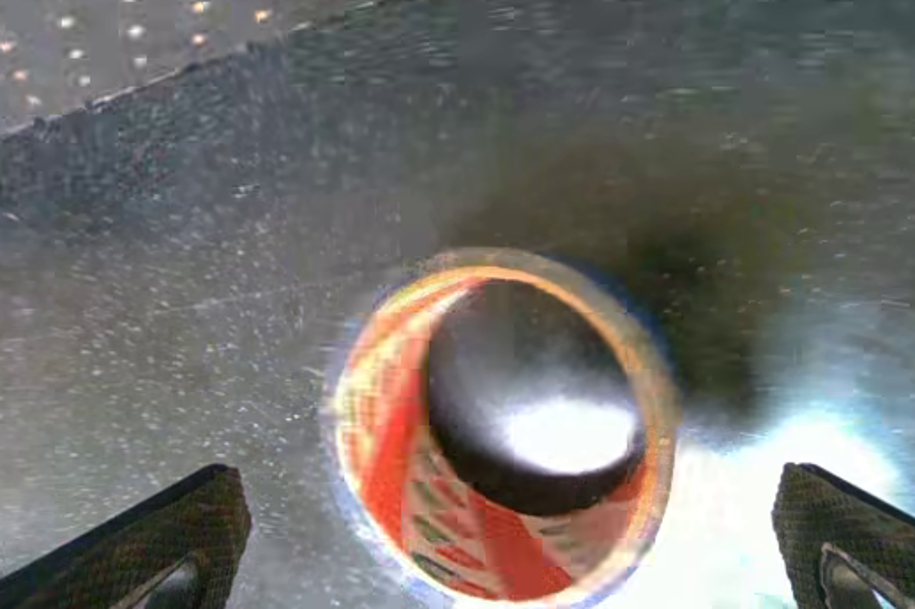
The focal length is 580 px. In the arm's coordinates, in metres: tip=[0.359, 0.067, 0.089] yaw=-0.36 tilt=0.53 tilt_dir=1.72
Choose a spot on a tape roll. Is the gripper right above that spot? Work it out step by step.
Tape roll: pixel (506, 422)
Going straight down, the gripper lands at: (589, 386)
Gap right in the picture ≈ -0.028 m
Gap up in the picture ≈ -0.015 m
Picture right, in the arm's axes = (cos(yaw), sin(yaw)) = (cos(-0.36), sin(-0.36)) = (0.936, -0.352)
Picture up, in the arm's axes = (-sin(yaw), cos(yaw)) = (0.352, 0.936)
Move = gap right × picture right + gap up × picture up = -0.028 × (0.936, -0.352) + (-0.015) × (0.352, 0.936) = (-0.031, -0.004) m
Target = tip + move = (0.359, 0.067) + (-0.031, -0.004) = (0.328, 0.063) m
Distance to move = √((-0.031)² + (-0.004)²) = 0.031 m
Lined up (within 0.02 m)? 0.031 ≥ 0.02, so no
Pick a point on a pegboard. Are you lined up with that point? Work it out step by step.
Pegboard: pixel (55, 29)
Going straight down, the gripper lands at: (589, 386)
Gap right in the picture ≈ -0.171 m
Gap up in the picture ≈ 0.111 m
Picture right, in the arm's axes = (cos(yaw), sin(yaw)) = (cos(-0.36), sin(-0.36)) = (0.936, -0.352)
Picture up, in the arm's axes = (-sin(yaw), cos(yaw)) = (0.352, 0.936)
Move = gap right × picture right + gap up × picture up = -0.171 × (0.936, -0.352) + 0.111 × (0.352, 0.936) = (-0.121, 0.164) m
Target = tip + move = (0.359, 0.067) + (-0.121, 0.164) = (0.238, 0.231) m
Distance to move = √((-0.121)² + 0.164²) = 0.204 m
Lined up (within 0.02 m)? 0.204 ≥ 0.02, so no
